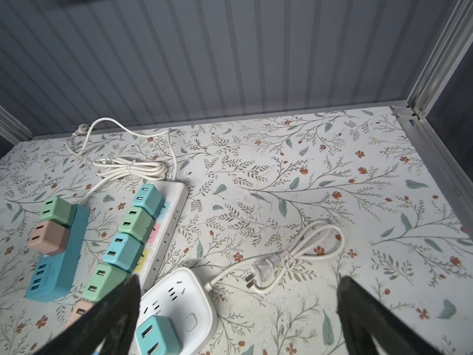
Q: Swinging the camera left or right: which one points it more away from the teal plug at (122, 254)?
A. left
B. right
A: B
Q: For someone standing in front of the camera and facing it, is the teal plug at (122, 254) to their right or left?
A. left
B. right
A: B
